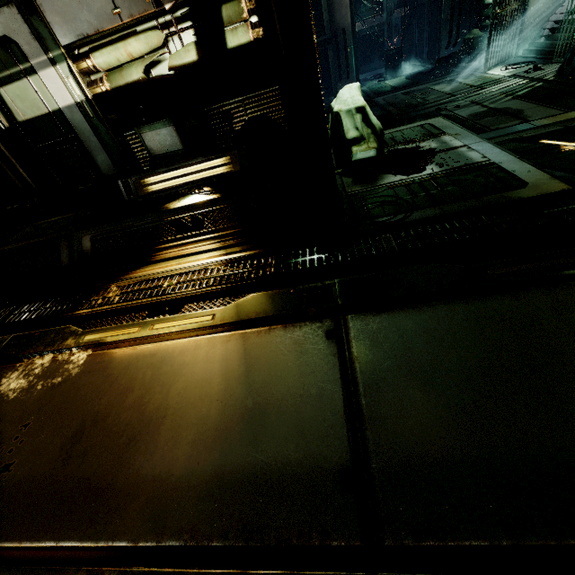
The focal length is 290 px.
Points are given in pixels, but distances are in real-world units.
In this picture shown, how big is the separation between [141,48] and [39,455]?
5210 millimetres

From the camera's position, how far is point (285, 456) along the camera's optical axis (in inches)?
62.2

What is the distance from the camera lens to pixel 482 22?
11609mm

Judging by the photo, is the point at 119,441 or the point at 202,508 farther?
the point at 119,441

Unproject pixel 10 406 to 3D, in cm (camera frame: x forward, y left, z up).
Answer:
(242, 233, -100)

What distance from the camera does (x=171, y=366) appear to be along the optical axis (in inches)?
90.8

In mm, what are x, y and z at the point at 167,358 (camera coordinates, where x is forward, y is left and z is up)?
(2377, 992, -591)

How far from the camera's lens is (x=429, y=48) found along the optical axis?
1406cm

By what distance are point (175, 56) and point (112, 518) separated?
215 inches

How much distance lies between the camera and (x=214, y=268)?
3250 mm

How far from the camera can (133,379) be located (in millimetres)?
2299

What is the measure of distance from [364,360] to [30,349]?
3254 millimetres

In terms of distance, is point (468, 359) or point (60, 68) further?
point (60, 68)

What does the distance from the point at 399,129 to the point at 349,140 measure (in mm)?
1866

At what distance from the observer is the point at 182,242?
12.6 ft

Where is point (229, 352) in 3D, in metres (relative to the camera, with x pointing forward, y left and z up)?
(2.26, 0.46, -0.51)

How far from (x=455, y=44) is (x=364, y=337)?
16613 mm

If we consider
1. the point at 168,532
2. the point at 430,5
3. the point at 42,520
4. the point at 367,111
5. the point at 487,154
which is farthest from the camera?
the point at 430,5

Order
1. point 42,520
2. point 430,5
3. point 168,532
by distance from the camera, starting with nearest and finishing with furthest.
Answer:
point 168,532, point 42,520, point 430,5

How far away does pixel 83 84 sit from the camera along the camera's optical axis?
14.9ft

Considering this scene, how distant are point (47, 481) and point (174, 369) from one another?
3.18 feet

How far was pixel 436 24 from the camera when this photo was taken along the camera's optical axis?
1301 centimetres
